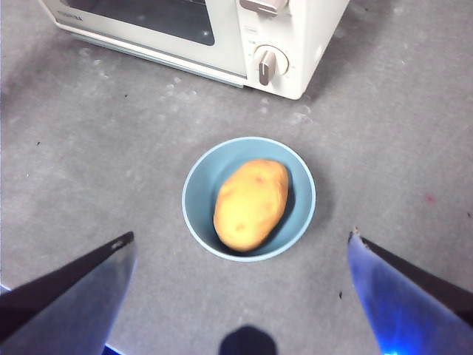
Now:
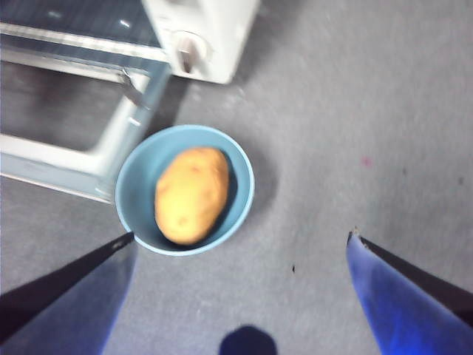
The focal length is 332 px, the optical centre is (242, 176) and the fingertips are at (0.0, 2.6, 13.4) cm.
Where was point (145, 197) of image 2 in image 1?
[207, 199]
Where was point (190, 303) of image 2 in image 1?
[233, 309]
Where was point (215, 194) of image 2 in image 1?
[275, 207]
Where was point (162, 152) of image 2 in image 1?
[227, 159]
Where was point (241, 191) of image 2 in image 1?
[298, 209]
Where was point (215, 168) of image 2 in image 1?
[278, 181]
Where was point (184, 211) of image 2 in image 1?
[243, 218]
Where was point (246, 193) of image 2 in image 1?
[306, 211]
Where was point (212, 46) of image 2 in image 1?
[292, 63]
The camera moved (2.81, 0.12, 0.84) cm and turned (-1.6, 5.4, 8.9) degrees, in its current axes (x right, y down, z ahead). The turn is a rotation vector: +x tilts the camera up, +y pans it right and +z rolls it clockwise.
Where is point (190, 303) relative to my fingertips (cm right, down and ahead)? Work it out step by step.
In image 1: (233, 309)
Lens distortion: small
Corrected for the turn = (233, 309) rotated by (1.6, -5.4, -8.9) degrees = (222, 301)
Disparity in x = 222 - 190 = 32 px
Pixels from centre = 222 - 242 = -20 px
Depth = (focal length · move right - pixels from centre · move ahead) / disparity = (332 · 2.81 - (-20) · 0.84) / 32 = (932.92 - (-16.8)) / 32 = 949.72 / 32 = 29.7 cm
Right of the camera = (x - centre x) · depth / focal length = (190 - 242) · 29.7 / 332 = -4.7 cm
Down from the camera = (y - centre y) · depth / focal length = (303 - 176) · 29.7 / 332 = 11.4 cm
From the fingertips = (right, down, depth) - fingertips = (-4.7, 11.4, 29.7) - (0.0, 2.6, 13.4) = (-4.7, 8.8, 16.3) cm
Would closing now pinch that exact spot? no
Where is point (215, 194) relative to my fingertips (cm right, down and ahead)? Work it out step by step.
In image 1: (275, 207)
Lens distortion: small
Corrected for the turn = (275, 207) rotated by (1.6, -5.4, -8.9) degrees = (247, 195)
Disparity in x = 247 - 215 = 32 px
Pixels from centre = 247 - 242 = 5 px
Depth = (focal length · move right - pixels from centre · move ahead) / disparity = (332 · 2.81 - 5 · 0.84) / 32 = (932.92 - 4.2) / 32 = 928.72 / 32 = 29.0 cm
Right of the camera = (x - centre x) · depth / focal length = (215 - 242) · 29.0 / 332 = -2.4 cm
Down from the camera = (y - centre y) · depth / focal length = (194 - 176) · 29.0 / 332 = 1.6 cm
From the fingertips = (right, down, depth) - fingertips = (-2.4, 1.6, 29.0) - (0.0, 2.6, 13.4) = (-2.4, -1.0, 15.6) cm
Would closing now pinch that exact spot? no
